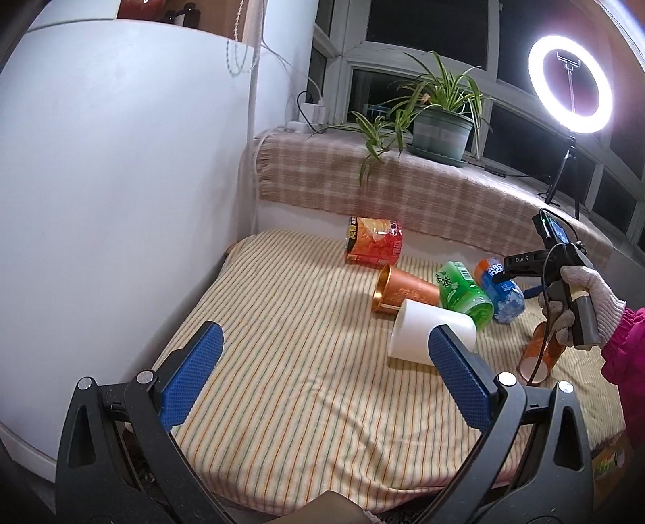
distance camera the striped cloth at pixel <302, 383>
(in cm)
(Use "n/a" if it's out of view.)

Around 24.7 cm

